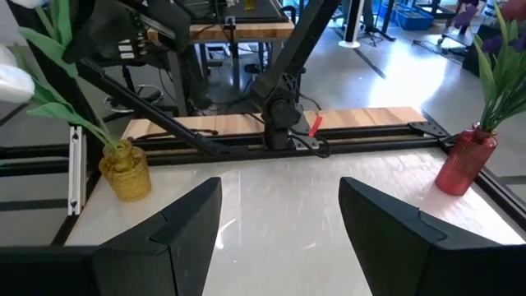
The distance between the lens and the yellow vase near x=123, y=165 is 43.4 cm.
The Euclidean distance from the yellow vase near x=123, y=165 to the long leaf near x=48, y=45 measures 22.2 cm.
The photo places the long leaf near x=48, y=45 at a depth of 25.6 cm.
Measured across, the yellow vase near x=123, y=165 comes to 6.5 cm.
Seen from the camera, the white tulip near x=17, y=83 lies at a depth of 24.1 cm.
